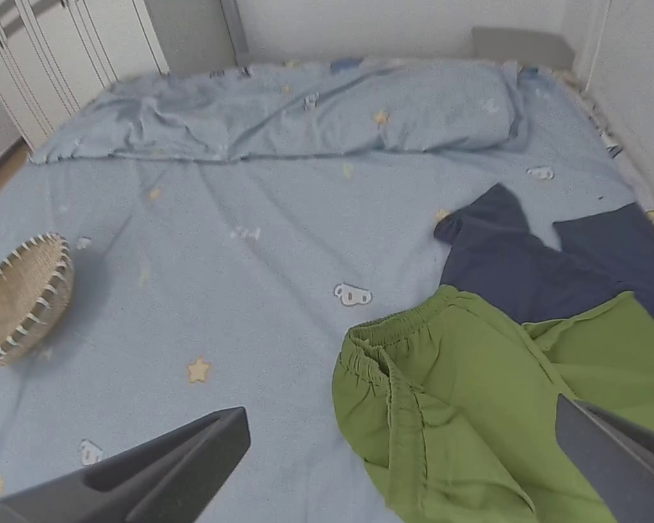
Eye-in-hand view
What's the depth of pixel (188,258) in this frame?
(a) 0.562 m
(b) 1.282 m
(c) 1.937 m
(d) 0.849 m
(a) 0.562 m
What is the depth value of pixel (355,401)?
(a) 0.335 m
(b) 0.732 m
(c) 0.070 m
(d) 0.154 m
(a) 0.335 m
Tell me the distance from the viewpoint to pixel (262,109).
(a) 0.749 m
(b) 0.476 m
(a) 0.749 m
How far are pixel (96,242) and pixel (355,401) from each other?
(a) 0.243 m
(b) 0.627 m
(c) 0.391 m
(d) 1.007 m
(b) 0.627 m
Can you estimate how far pixel (262,109) is from pixel (559,487)?
(a) 1.650 m
(b) 0.856 m
(b) 0.856 m
From this vantage point, how far off is pixel (559,487)?
(a) 0.222 m
(b) 0.070 m
(c) 0.103 m
(d) 0.151 m
(a) 0.222 m
Measure the straight-line distance from pixel (188,258) to pixel (537,55).
(a) 0.806 m
(b) 0.326 m
(c) 1.267 m
(d) 0.512 m
(c) 1.267 m
Let me know the depth of pixel (96,242).
(a) 0.214 m
(b) 0.647 m
(c) 0.372 m
(d) 0.123 m
(b) 0.647 m
